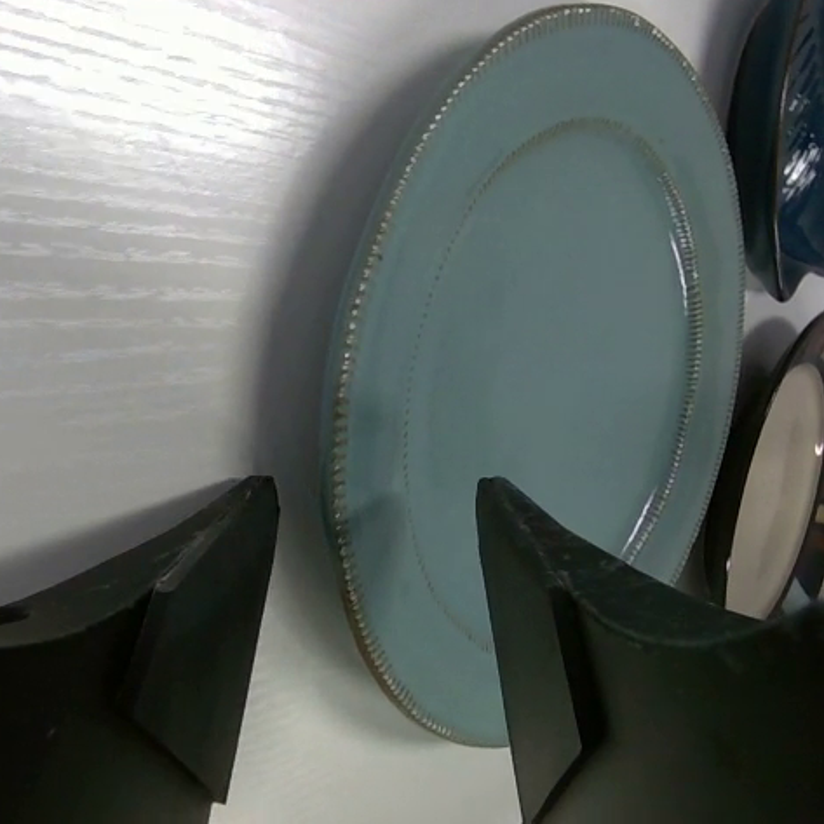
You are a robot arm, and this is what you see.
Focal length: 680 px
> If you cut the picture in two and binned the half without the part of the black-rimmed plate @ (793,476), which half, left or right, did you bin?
left
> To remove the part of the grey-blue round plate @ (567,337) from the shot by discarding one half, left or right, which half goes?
right
